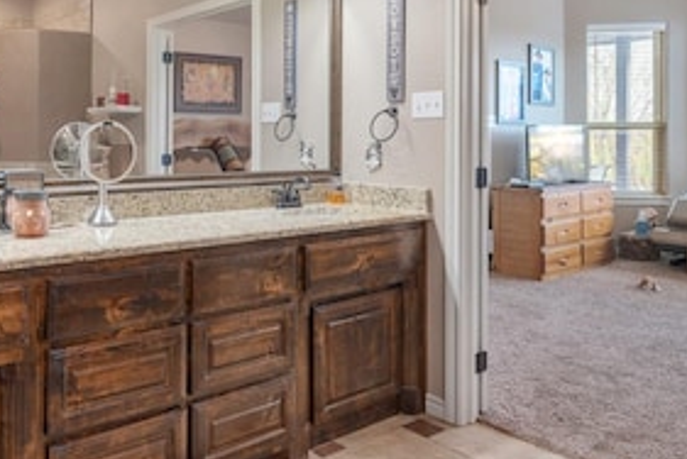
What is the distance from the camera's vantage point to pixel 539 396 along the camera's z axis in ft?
11.0

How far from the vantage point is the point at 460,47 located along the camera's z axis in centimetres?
278

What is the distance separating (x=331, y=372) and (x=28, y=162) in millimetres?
1413

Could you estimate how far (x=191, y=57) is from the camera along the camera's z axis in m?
2.67

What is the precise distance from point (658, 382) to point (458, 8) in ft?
7.05

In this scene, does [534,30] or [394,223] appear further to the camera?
[534,30]

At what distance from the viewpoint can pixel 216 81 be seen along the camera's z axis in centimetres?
276

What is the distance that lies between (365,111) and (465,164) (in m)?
0.56

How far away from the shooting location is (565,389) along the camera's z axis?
11.4 ft

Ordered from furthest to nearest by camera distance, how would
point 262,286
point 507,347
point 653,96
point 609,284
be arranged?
point 653,96 > point 609,284 > point 507,347 > point 262,286

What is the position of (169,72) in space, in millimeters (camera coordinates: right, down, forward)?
(-748, -679, 2585)

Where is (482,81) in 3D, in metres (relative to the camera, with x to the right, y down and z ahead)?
(0.57, -0.65, 2.88)

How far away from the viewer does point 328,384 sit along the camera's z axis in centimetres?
262

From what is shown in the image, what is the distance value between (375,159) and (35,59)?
163cm

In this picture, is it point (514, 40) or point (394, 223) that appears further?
point (514, 40)

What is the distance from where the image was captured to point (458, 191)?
2.86 meters

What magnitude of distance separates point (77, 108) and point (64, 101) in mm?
56

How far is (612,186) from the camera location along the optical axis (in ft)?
22.7

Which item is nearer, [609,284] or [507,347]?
[507,347]

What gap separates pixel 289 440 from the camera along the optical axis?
246 cm

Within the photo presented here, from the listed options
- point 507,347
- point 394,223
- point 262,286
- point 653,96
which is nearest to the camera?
point 262,286

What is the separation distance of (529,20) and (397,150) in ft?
13.2

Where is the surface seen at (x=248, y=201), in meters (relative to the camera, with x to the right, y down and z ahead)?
(-0.45, -0.14, 2.90)
